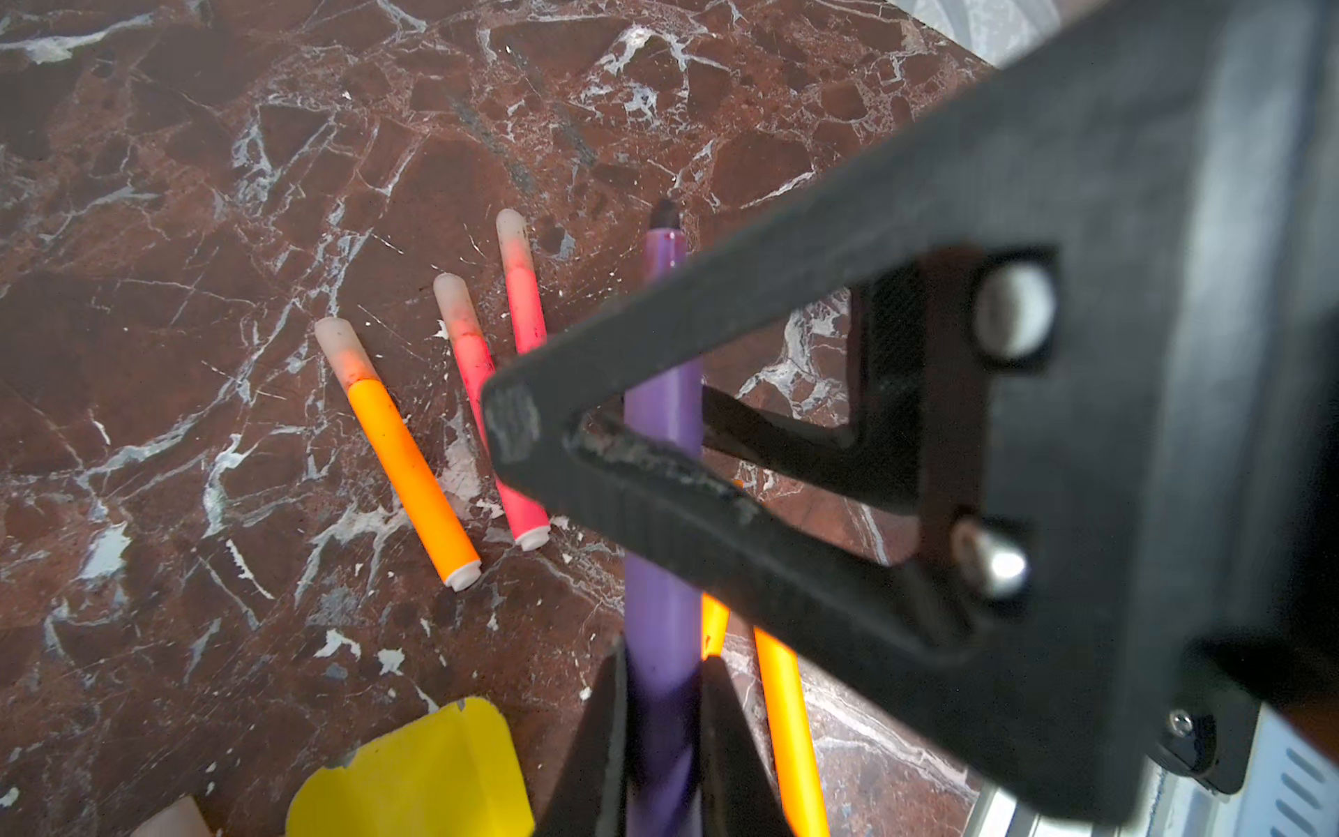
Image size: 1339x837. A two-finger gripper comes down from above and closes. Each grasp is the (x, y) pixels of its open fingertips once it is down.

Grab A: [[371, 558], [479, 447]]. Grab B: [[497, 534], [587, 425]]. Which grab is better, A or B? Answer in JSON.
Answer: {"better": "A", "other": "misses"}

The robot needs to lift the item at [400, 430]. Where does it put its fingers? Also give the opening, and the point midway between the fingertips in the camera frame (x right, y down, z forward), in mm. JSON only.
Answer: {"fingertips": [[359, 474], [438, 425]], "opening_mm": 37, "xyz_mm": [-122, 14, 214]}

